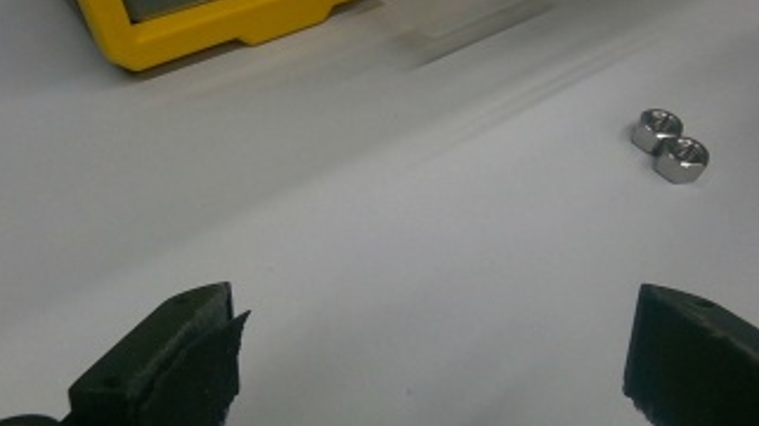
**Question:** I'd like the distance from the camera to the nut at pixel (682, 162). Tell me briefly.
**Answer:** In camera coordinates, the nut at pixel (682, 162) has a depth of 9.9 in.

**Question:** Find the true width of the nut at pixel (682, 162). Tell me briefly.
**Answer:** The width across the nut at pixel (682, 162) works out to 0.8 in.

